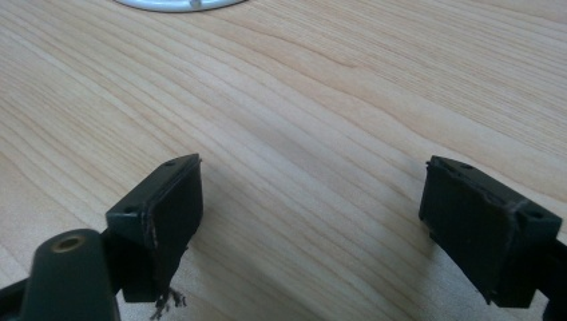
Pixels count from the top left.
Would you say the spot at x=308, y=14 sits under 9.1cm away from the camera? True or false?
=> False
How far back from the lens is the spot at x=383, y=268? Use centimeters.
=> 9.4cm
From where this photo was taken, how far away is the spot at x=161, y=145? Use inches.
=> 4.6in
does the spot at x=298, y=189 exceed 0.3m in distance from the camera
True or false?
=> False
